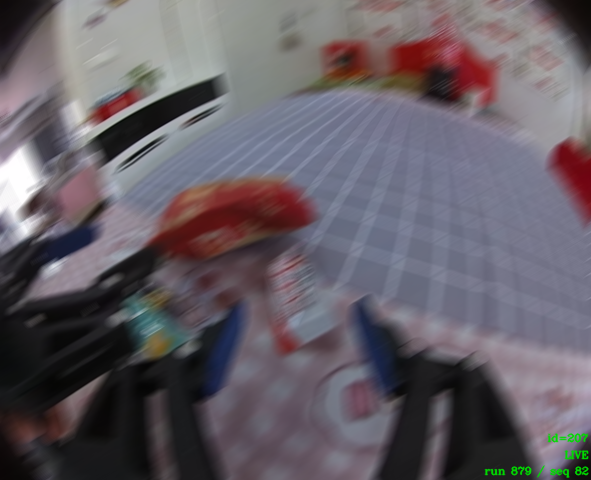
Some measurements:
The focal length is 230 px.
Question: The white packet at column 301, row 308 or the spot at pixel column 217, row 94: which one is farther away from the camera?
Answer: the spot at pixel column 217, row 94

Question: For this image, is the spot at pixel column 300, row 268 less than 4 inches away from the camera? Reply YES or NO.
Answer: NO

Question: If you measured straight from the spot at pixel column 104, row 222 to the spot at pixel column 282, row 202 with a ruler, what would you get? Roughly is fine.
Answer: 13 inches

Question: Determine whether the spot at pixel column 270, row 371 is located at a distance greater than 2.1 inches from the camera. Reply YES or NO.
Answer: YES

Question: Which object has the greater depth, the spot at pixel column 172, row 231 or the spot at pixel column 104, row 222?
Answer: the spot at pixel column 104, row 222

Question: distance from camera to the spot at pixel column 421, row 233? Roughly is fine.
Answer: 7 inches

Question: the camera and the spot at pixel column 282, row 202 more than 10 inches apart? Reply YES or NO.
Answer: NO

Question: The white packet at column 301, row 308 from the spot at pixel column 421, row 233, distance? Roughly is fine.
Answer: 5 inches

